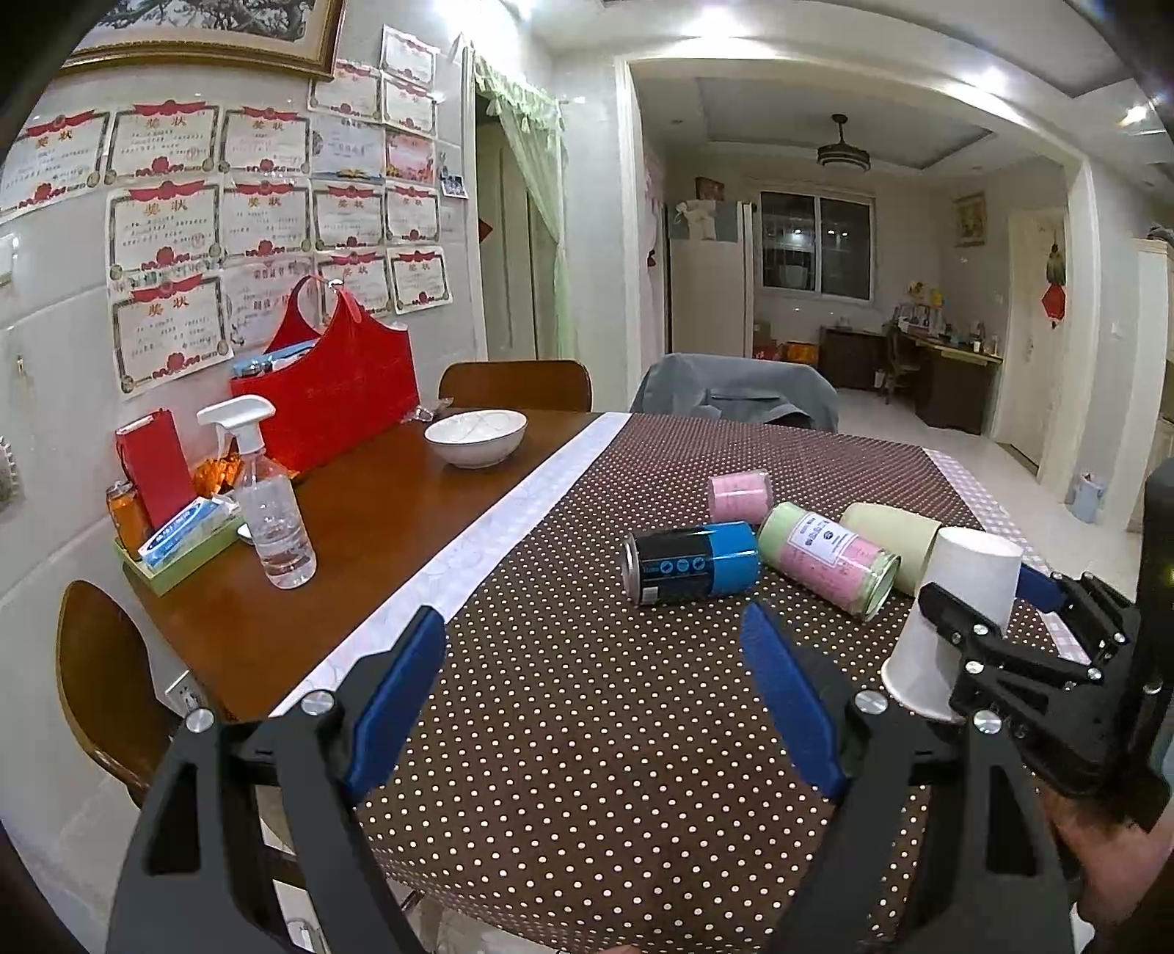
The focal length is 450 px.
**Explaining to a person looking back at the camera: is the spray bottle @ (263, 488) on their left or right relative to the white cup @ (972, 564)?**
right

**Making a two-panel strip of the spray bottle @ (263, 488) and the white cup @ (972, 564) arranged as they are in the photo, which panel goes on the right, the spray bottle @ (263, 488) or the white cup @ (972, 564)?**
the white cup

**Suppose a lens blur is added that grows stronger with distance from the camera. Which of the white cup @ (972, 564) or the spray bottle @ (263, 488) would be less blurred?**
the white cup

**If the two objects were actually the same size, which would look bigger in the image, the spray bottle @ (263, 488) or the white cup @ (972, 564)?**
the white cup

